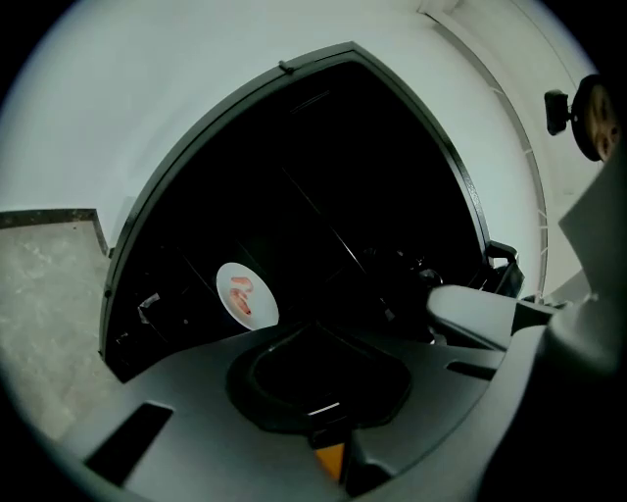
(1) How much distance separates the camera from the plate at column 247, row 295 in centimeters?
Solution: around 26.0cm
(2) please estimate depth for point column 236, row 288
Give it in centimeters.
Solution: around 24.6cm
(3) What's the distance to point column 258, row 312 from the camera position in centimeters?
Solution: around 25.7cm
